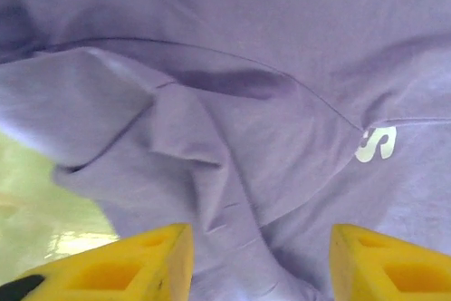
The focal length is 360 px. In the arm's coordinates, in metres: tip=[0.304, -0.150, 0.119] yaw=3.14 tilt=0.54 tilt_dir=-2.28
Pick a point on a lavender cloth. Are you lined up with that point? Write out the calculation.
Lavender cloth: pixel (198, 49)
Going straight down, the gripper lands at: (197, 148)
Offset right in the picture ≈ 0.005 m
Offset up in the picture ≈ 0.050 m
Picture right, in the arm's axes = (cos(yaw), sin(yaw)) = (cos(3.14), sin(3.14)) = (-1.000, 0.002)
Picture up, in the arm's axes = (-sin(yaw), cos(yaw)) = (-0.002, -1.000)
Move = offset right × picture right + offset up × picture up = 0.005 × (-1.000, 0.002) + 0.050 × (-0.002, -1.000) = (-0.005, -0.050) m
Target = tip + move = (0.304, -0.150) + (-0.005, -0.050) = (0.299, -0.200) m
Distance to move = √((-0.005)² + (-0.050)²) = 0.050 m
Lined up (within 0.02 m)? 0.050 ≥ 0.02, so no
